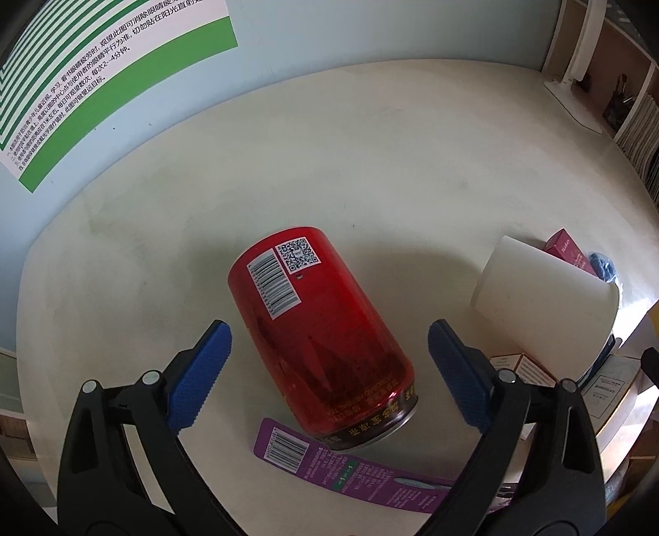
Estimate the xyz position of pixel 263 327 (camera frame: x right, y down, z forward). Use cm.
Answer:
(-3.0, 3.1, 10.8)

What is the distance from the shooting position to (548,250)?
0.149 m

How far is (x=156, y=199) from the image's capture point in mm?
232

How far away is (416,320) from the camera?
0.528ft

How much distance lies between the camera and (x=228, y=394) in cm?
14.9

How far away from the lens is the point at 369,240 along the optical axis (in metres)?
0.188

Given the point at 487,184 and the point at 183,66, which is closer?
the point at 487,184

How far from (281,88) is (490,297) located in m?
0.351

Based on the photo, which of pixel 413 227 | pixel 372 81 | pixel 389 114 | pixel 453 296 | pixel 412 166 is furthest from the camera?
pixel 372 81

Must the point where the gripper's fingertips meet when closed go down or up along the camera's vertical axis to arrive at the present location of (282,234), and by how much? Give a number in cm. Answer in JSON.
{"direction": "up", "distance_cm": 4.6}

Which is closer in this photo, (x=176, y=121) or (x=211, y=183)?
(x=211, y=183)

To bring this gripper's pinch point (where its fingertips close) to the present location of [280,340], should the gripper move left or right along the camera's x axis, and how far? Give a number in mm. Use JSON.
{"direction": "left", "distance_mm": 21}

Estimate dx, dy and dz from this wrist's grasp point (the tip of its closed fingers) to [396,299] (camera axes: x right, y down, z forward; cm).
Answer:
(4.5, -0.7, 3.8)

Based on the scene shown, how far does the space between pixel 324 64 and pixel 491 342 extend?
1.338ft

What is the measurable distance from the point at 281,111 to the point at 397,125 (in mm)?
139

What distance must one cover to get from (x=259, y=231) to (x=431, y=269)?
0.137 meters

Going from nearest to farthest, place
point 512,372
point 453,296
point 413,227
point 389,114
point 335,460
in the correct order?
1. point 512,372
2. point 335,460
3. point 453,296
4. point 413,227
5. point 389,114

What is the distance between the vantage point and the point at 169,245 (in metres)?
0.204

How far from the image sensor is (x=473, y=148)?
0.221 meters

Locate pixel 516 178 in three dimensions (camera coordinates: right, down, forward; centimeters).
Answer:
(19.3, -8.2, 20.2)

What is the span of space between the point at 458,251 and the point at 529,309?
0.083 metres

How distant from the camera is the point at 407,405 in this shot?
0.091 m

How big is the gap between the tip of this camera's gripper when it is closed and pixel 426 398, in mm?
85

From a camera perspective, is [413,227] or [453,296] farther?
[413,227]

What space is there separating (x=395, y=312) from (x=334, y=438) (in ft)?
0.317

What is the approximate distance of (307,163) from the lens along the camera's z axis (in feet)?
0.741

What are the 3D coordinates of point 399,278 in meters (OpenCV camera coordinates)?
(0.048, 0.015, 0.174)
